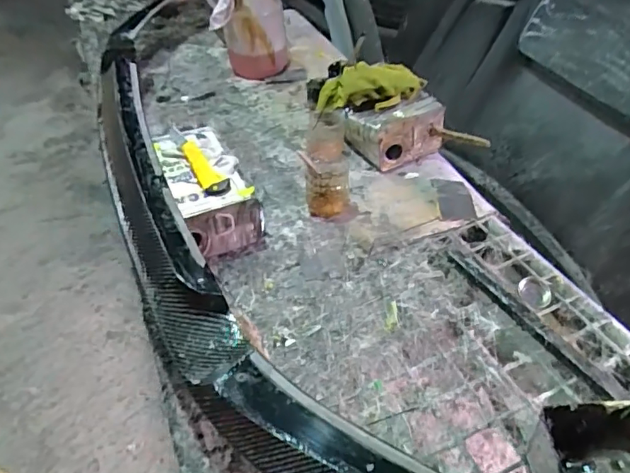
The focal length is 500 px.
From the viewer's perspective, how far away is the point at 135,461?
1.408 metres

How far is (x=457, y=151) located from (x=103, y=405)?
1.543 m

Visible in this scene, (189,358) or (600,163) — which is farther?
(600,163)

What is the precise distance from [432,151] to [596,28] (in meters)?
0.867

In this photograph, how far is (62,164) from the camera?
8.185 feet

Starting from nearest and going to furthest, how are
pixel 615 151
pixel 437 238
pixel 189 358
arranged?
pixel 189 358, pixel 437 238, pixel 615 151

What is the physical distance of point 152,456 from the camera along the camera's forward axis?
1412 mm

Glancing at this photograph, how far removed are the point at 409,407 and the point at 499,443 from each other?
0.375 feet

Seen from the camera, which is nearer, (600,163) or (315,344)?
(315,344)

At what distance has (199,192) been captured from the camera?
80.9cm

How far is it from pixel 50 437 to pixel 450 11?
6.676ft

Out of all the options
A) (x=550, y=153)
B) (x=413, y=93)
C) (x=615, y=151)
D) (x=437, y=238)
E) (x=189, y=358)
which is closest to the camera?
(x=189, y=358)

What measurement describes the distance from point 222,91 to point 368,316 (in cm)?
84.8

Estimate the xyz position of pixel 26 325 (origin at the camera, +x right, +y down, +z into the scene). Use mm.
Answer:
(-973, 302, 1759)

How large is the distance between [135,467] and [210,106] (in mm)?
992

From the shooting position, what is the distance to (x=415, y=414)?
2.022ft

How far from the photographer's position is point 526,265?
2.690ft

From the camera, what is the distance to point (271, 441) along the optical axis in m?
0.499

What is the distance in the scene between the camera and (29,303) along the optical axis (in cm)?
182.0

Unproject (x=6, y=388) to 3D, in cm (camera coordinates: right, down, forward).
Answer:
(-94.7, 46.7, 160.3)

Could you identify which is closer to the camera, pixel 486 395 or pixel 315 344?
pixel 486 395

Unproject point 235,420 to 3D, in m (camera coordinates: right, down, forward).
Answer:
(-0.081, 0.189, 0.520)

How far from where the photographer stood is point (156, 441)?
1.442 m
